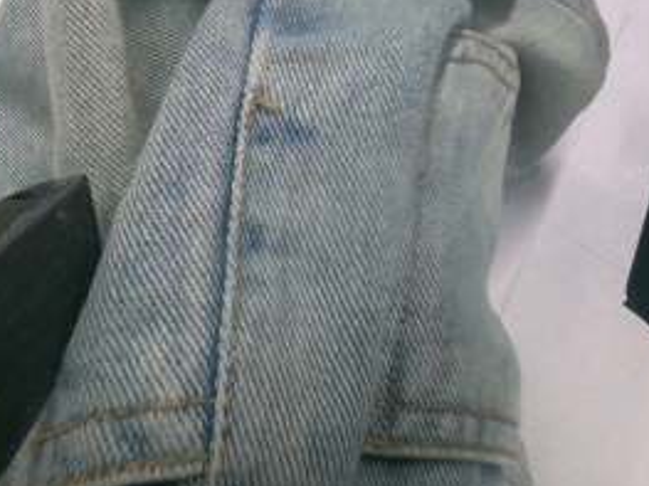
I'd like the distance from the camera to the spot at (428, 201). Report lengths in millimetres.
106 millimetres
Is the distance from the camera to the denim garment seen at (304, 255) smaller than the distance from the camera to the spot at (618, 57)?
yes
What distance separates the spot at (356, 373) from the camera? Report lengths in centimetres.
8.1 centimetres
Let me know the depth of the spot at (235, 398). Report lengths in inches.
2.9 inches
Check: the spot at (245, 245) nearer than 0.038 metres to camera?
no
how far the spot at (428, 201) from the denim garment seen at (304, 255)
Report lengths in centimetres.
3.4 centimetres
